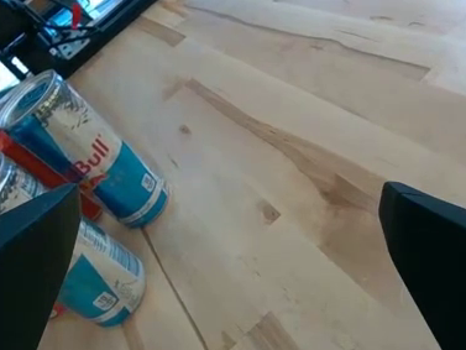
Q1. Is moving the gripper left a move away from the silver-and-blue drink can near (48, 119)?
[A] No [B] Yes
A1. [A]

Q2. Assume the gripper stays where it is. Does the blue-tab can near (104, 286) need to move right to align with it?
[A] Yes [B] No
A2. [A]

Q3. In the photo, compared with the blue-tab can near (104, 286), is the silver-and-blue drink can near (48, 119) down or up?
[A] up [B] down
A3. [A]

